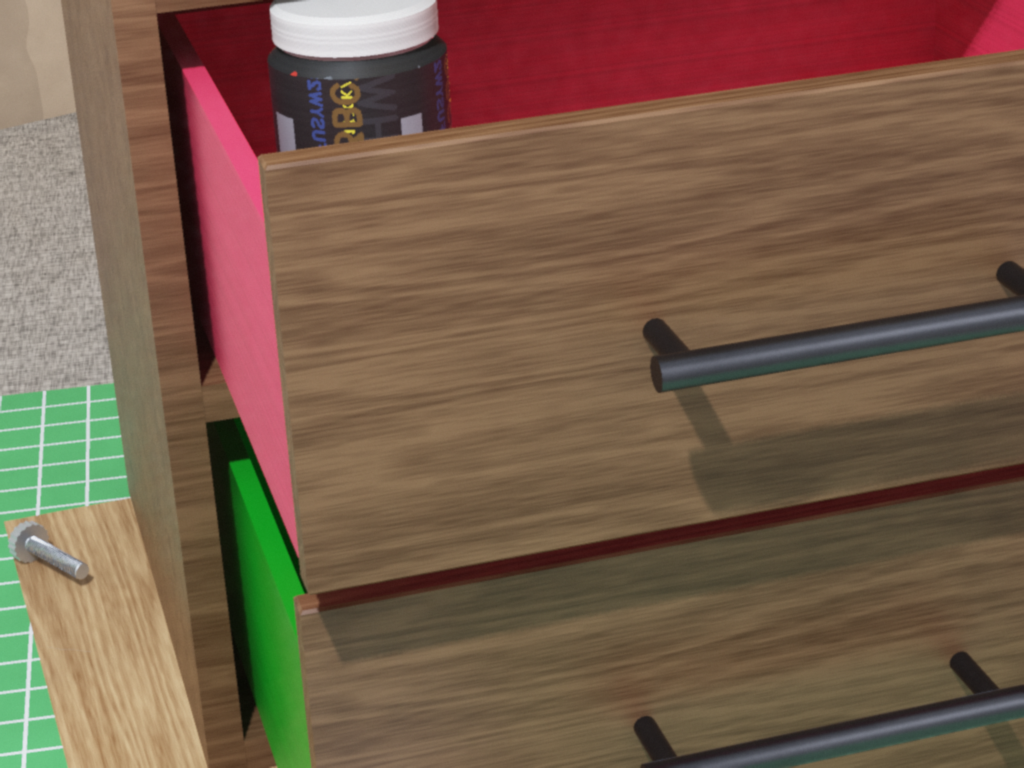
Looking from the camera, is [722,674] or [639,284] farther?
[722,674]

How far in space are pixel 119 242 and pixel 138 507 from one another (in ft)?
0.654

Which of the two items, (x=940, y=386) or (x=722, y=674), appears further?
(x=722, y=674)

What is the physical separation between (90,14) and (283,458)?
243 millimetres

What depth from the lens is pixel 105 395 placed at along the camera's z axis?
1227mm

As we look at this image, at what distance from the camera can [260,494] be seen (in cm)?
83.7

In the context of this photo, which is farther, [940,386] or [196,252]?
[196,252]

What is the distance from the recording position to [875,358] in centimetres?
70.1

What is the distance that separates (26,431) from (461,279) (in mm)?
594

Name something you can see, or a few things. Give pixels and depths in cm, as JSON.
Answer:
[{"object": "bolt", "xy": [37, 546], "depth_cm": 104.9}]

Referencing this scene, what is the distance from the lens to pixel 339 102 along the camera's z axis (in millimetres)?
766

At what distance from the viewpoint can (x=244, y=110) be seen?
89.0 cm

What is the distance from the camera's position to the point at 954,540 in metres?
0.765

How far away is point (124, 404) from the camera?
1.041 m

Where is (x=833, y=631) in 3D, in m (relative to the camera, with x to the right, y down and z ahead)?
(0.109, 0.084, 0.766)

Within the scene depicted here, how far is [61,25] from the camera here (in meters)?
3.844

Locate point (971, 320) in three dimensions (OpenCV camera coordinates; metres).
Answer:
(0.135, -0.019, 0.664)

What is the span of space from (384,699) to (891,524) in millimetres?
179
